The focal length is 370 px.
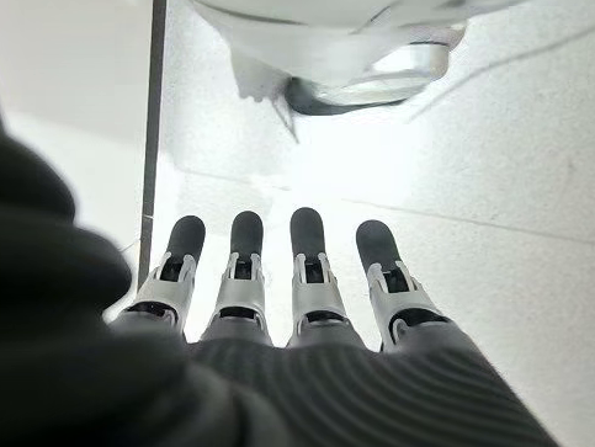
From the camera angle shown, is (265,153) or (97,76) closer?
(97,76)

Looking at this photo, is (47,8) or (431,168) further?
(431,168)

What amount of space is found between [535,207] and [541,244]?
6.0cm

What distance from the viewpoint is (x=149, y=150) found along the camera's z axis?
54.3 cm

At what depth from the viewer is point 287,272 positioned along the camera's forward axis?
2.053 ft

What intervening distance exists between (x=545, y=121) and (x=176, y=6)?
55.8cm

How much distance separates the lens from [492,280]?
0.639 m

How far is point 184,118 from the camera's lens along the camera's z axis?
0.563 meters

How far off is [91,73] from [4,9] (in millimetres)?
112

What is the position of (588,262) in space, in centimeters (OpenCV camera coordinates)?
(43.9, 6.1, 63.0)

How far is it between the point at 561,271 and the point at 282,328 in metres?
0.445

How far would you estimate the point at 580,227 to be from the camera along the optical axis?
618 mm

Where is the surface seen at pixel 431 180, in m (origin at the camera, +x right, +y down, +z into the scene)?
(0.201, -0.066, 0.599)

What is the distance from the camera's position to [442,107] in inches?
22.61

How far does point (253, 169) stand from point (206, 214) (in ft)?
0.366

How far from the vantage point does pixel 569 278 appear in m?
0.637

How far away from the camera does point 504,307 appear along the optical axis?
2.132ft

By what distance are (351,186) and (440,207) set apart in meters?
0.141

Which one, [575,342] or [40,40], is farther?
[575,342]

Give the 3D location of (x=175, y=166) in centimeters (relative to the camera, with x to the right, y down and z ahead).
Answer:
(-20.2, -9.4, 58.4)

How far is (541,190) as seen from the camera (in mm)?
606
